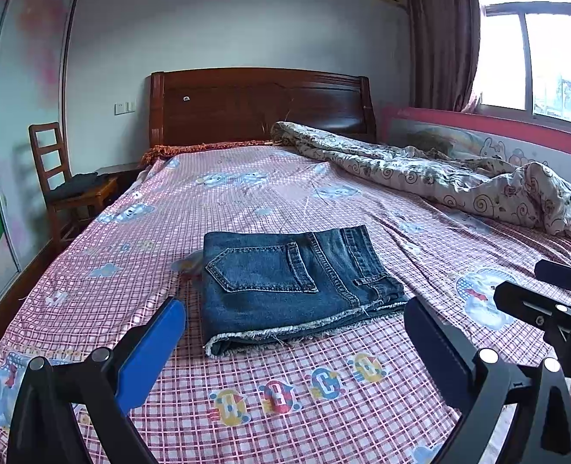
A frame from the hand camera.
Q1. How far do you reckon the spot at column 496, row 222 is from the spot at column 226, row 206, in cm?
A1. 76.7cm

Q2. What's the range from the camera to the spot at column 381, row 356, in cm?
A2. 25.3cm

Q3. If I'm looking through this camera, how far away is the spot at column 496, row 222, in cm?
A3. 57.8cm

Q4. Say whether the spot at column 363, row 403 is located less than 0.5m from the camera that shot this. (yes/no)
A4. yes

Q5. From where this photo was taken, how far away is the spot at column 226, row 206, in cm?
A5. 70.8cm

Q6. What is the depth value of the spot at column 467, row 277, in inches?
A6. 14.8in

